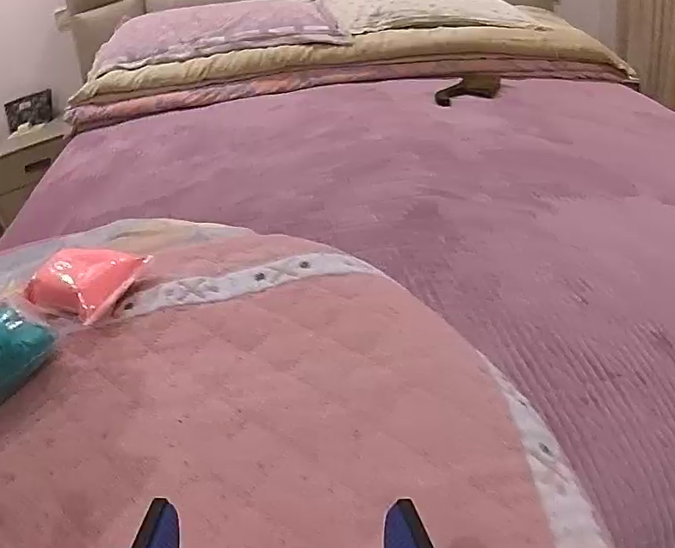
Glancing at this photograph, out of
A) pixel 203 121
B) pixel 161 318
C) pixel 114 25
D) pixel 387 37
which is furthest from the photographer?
pixel 114 25

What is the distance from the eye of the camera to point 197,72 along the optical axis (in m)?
1.339

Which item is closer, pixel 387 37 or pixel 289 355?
pixel 289 355

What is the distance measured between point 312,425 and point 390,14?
152.6cm

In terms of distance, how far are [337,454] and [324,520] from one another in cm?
2.6

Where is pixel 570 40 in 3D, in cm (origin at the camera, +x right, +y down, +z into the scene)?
(75.3, -79.2, 149.0)

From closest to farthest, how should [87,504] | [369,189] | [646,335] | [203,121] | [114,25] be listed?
[87,504]
[646,335]
[369,189]
[203,121]
[114,25]

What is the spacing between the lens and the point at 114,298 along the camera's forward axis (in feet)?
0.780

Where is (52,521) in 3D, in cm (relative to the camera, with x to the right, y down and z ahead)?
(-10.3, 8.6, 15.6)

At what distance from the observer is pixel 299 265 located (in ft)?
0.847

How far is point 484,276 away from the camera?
59.6cm

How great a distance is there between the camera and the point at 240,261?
268mm

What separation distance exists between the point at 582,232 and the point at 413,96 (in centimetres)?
70.0

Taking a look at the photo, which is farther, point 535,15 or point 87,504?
point 535,15

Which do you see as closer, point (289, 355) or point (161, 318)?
point (289, 355)

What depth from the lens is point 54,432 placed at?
7.47 inches

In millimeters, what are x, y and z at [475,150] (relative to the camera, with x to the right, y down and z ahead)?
(250, -232, 930)

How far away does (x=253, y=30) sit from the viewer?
138.6cm

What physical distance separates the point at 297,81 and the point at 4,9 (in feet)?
4.637

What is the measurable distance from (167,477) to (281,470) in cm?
4.2

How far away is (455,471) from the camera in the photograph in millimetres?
167

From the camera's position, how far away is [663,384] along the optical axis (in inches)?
17.32

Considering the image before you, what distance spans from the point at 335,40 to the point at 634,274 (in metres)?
1.096
